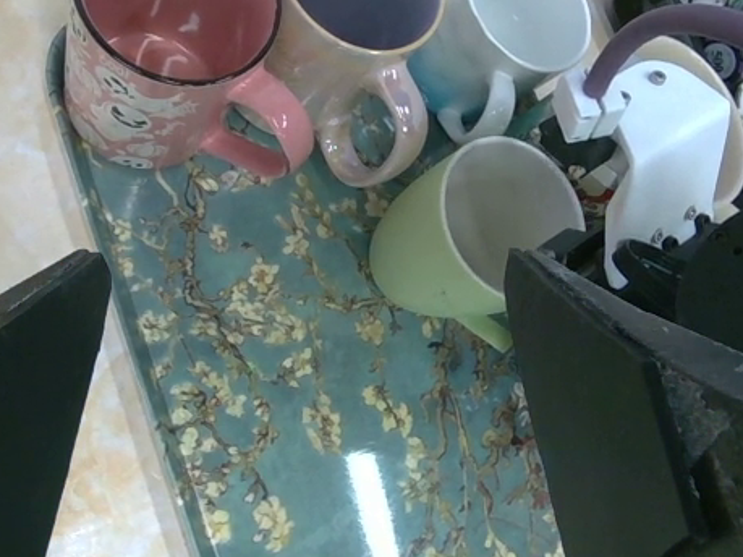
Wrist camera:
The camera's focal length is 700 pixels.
Input: In standard image coordinates, where y grows downward, which of the light green mug at (491, 203) or the white mug at (471, 85) has the larger y value?
Output: the light green mug
Input: To set a cup down right next to the light green mug at (491, 203), which side of the image should it go on, right or left?
Output: right
